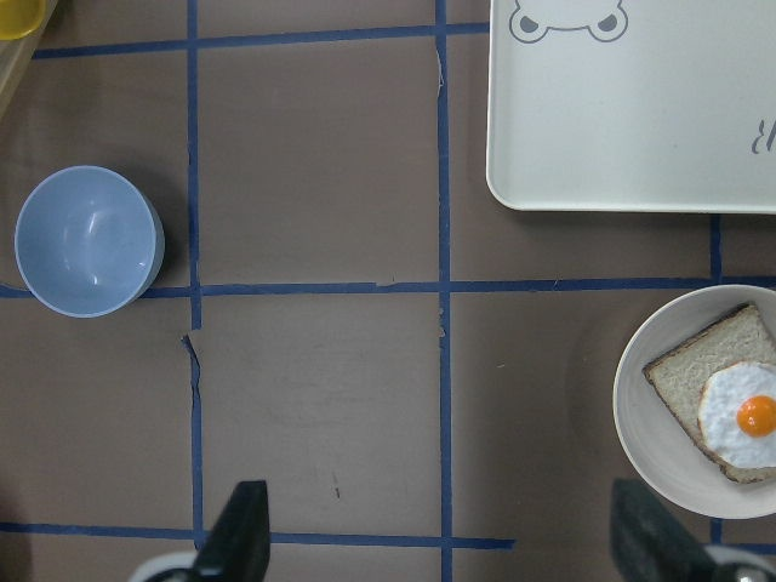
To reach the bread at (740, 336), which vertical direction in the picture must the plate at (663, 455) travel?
Up.
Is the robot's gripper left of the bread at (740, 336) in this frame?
Yep.
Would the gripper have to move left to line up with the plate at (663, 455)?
Nope.
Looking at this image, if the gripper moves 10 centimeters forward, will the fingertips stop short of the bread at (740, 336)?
Yep.
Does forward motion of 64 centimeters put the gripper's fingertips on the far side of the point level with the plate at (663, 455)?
Yep.
